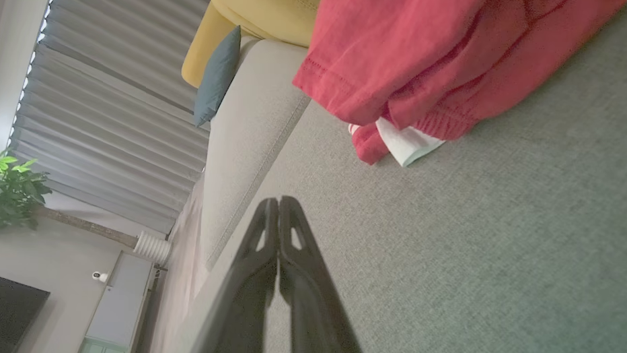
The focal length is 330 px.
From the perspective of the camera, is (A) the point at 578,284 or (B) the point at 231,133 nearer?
(A) the point at 578,284

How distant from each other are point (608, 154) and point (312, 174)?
0.696ft

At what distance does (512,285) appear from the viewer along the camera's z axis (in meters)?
0.143

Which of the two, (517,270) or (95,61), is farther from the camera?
(95,61)

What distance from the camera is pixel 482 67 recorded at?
15.6 centimetres

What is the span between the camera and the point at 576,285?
0.416 ft

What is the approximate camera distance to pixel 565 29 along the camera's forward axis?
15.2 cm

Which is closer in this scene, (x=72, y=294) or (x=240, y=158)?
(x=240, y=158)

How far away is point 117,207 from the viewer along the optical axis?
12.753ft

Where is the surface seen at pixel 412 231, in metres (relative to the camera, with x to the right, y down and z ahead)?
(0.054, 0.031, 0.192)

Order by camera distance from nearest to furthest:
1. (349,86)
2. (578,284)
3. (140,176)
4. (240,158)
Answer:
(578,284) → (349,86) → (240,158) → (140,176)

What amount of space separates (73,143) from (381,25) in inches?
169.57

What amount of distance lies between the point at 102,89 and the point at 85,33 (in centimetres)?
57.2

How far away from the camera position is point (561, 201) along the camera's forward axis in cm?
14.1

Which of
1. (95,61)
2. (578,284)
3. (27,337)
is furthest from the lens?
(95,61)

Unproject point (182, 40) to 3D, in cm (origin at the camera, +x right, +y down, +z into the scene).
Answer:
(-137.3, -142.9, 336.5)

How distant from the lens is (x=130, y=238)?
132.62 inches

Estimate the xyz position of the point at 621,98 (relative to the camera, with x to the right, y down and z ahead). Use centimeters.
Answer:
(11.9, -3.0, 13.7)

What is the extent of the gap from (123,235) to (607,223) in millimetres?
3920

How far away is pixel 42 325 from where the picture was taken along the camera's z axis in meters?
2.273

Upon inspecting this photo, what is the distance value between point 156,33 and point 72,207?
86.25 inches

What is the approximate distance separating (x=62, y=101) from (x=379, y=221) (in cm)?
420.4

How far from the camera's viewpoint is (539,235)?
142 millimetres
